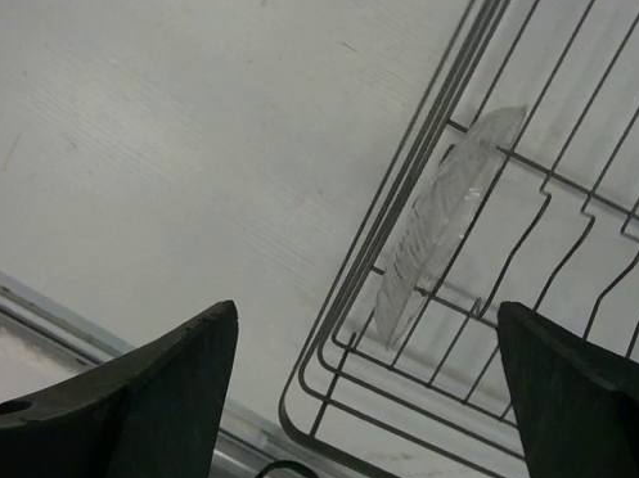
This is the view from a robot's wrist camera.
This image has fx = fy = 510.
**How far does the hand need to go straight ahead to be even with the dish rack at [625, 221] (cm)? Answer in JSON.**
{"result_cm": 15.7}

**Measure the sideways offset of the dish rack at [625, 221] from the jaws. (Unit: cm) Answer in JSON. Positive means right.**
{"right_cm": 17.8}

